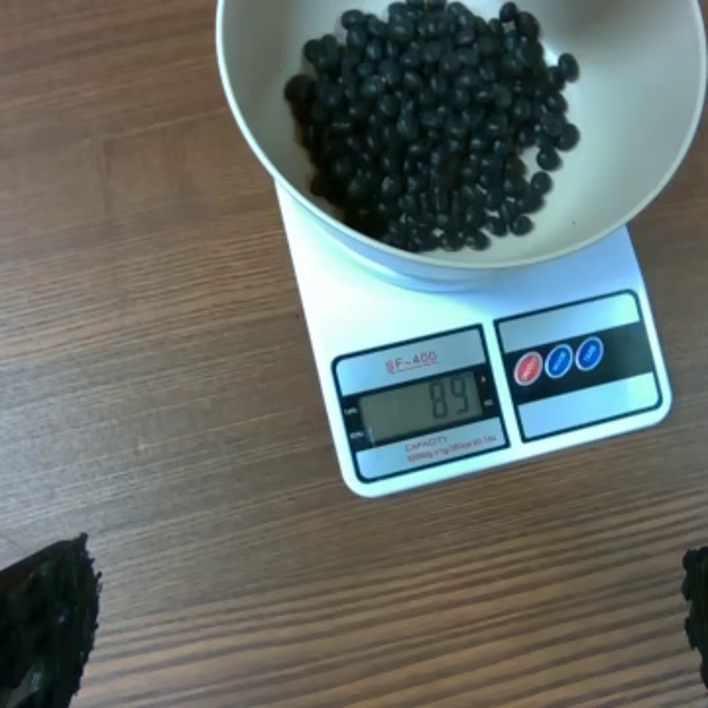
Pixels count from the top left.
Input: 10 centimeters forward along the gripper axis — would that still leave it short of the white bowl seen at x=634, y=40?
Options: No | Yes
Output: Yes
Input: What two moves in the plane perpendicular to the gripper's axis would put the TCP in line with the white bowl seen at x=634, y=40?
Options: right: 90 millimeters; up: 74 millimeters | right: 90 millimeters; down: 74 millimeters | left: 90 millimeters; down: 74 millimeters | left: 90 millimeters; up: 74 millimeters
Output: right: 90 millimeters; up: 74 millimeters
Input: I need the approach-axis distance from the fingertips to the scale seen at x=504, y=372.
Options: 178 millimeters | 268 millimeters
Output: 178 millimeters
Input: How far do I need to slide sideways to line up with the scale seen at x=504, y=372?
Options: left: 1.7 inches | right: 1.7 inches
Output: right: 1.7 inches
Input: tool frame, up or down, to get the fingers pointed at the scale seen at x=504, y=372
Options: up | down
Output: down
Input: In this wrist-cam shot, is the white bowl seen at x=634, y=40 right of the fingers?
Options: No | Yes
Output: Yes
